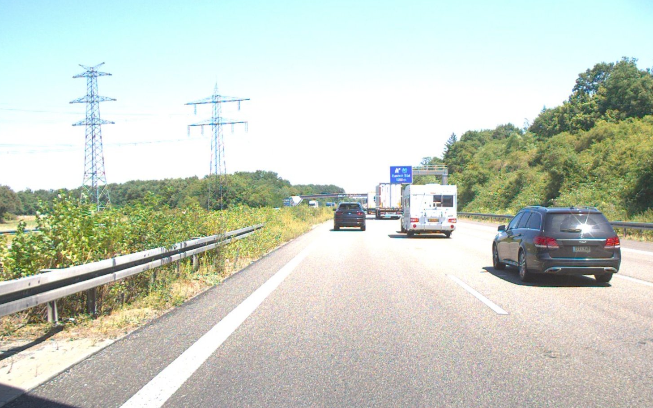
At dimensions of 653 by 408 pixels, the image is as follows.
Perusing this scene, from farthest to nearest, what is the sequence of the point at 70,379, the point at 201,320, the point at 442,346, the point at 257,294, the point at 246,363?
1. the point at 257,294
2. the point at 201,320
3. the point at 442,346
4. the point at 246,363
5. the point at 70,379

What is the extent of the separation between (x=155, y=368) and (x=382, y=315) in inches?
157

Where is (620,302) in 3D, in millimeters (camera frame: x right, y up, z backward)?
(4723, -1508, -11354)

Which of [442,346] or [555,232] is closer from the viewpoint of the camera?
[442,346]

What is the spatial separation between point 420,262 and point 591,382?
13116mm

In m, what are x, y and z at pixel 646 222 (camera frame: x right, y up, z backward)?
(14.55, -0.79, -32.04)

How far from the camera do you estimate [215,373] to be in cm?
673

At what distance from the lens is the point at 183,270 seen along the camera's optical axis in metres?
15.1

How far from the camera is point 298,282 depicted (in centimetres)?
1454

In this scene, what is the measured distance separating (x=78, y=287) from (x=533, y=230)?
9.22 metres

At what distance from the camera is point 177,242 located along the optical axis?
42.7 ft

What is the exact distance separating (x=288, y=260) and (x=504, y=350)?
42.5 ft

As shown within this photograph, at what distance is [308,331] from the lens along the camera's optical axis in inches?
351

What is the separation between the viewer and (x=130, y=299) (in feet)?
37.5

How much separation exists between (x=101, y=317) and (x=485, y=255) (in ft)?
47.7

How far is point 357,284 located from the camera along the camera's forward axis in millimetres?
14083

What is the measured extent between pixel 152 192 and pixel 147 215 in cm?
97

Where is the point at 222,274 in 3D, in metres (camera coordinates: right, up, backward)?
(-2.24, -1.46, -15.85)

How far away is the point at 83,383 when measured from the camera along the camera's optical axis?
636 cm

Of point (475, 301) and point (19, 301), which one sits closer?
point (19, 301)

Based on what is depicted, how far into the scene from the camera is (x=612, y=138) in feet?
199

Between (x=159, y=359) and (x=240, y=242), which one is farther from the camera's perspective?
(x=240, y=242)

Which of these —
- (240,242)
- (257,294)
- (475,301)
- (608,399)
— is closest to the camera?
(608,399)
